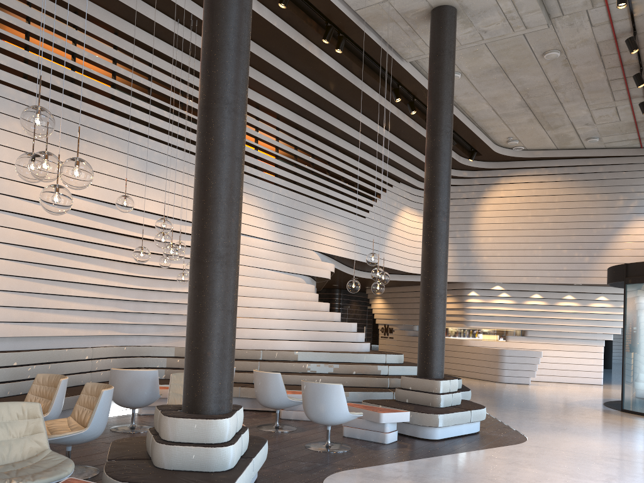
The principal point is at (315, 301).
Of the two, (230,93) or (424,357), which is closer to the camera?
(230,93)

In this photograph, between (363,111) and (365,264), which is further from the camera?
(365,264)

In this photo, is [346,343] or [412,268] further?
[412,268]

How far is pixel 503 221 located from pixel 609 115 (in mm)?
3832

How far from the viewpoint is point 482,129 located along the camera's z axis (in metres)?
13.1

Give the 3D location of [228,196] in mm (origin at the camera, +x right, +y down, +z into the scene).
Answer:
(-648, -782, 4131)

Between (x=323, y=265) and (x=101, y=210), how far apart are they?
533 cm

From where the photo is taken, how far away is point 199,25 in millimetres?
7945

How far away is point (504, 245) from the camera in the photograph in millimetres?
15043

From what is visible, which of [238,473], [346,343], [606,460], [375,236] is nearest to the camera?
[238,473]

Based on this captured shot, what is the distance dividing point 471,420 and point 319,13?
6.33 m

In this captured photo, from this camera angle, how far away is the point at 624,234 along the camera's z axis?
46.0 ft

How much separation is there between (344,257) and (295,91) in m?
3.81

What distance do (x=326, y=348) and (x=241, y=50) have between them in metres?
6.29

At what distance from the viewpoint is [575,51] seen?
366 inches

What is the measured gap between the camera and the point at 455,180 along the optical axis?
15.4 metres

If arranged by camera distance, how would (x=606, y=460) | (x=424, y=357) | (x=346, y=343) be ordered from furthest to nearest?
(x=346, y=343) → (x=424, y=357) → (x=606, y=460)

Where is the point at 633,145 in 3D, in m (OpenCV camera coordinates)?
(7.90, -3.87, 13.77)

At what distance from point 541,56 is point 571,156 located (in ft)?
17.8

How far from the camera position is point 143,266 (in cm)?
833

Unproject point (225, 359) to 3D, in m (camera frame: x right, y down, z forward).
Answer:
(-0.67, 0.43, 4.12)

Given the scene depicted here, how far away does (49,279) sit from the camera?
7060 millimetres

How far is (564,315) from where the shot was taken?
50.6ft
